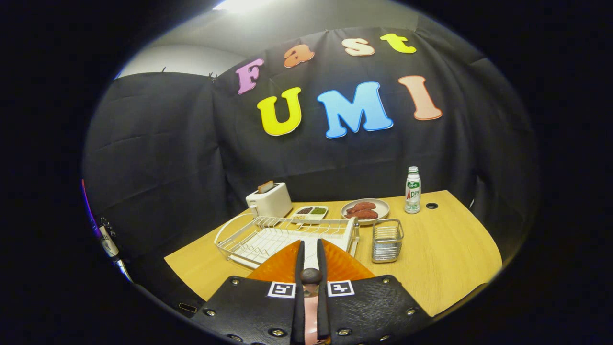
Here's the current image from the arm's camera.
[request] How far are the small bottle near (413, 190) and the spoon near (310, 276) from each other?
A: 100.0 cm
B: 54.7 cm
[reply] B
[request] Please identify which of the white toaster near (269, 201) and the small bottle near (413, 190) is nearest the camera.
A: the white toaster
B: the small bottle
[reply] B
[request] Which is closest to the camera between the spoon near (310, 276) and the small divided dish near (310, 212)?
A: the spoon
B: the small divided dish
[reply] A
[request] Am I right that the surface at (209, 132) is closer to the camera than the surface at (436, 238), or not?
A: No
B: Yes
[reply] A
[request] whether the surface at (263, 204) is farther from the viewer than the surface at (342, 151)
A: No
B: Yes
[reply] A
